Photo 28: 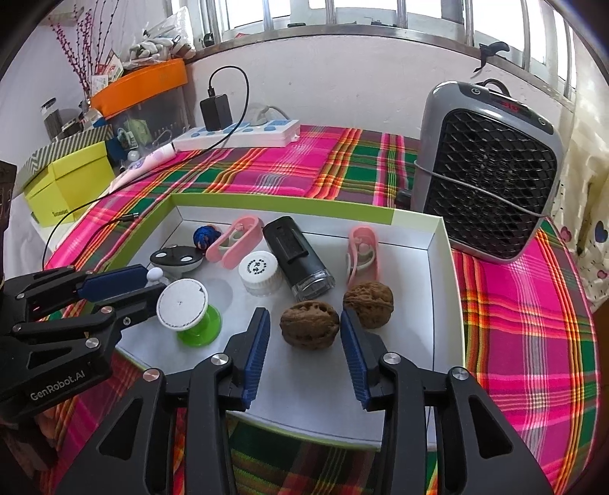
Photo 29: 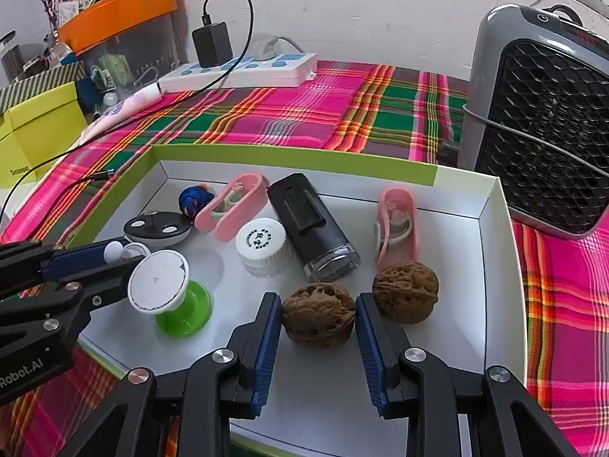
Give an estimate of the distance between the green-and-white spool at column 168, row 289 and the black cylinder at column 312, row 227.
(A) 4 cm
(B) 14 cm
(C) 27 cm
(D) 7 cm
D
